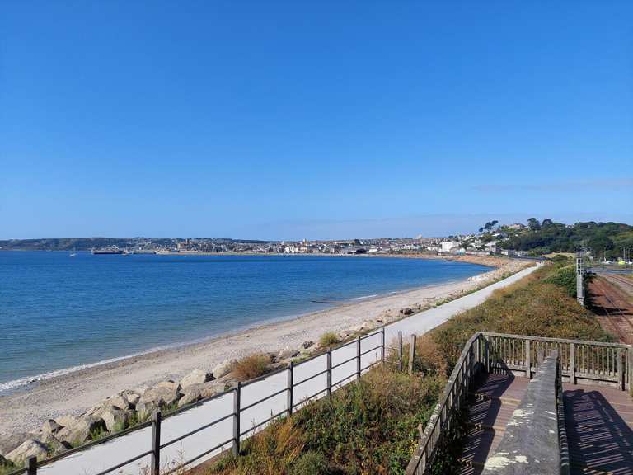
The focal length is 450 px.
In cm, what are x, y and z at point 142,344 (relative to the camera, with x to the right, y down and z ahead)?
(-925, 567, 2375)

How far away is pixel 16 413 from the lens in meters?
13.4

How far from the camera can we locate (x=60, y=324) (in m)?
29.8

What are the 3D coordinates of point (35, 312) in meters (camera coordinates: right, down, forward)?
(-22.31, 5.98, 35.47)

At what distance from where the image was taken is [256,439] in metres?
6.80

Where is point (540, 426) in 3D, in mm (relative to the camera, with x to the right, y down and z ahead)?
(1287, 1088, 2574)

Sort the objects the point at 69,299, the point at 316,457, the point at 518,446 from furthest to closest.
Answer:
the point at 69,299, the point at 316,457, the point at 518,446

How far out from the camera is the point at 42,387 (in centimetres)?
1605

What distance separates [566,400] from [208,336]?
2028 centimetres

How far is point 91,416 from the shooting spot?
33.0 ft

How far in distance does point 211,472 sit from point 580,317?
18.1 m

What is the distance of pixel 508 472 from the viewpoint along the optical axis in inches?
80.0

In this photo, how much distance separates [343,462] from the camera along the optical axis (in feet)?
21.5

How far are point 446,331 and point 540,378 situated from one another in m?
10.1

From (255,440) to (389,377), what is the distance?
3.19 meters

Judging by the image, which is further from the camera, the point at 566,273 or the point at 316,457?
the point at 566,273

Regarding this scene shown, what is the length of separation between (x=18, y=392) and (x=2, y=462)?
29.6 feet

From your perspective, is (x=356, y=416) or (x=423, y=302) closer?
(x=356, y=416)

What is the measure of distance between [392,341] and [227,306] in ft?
89.8

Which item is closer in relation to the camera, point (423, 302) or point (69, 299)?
point (423, 302)

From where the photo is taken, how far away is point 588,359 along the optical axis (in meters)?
10.5

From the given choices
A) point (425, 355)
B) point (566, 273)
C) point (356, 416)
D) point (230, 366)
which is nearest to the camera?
point (356, 416)

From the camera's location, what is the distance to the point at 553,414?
2.84m
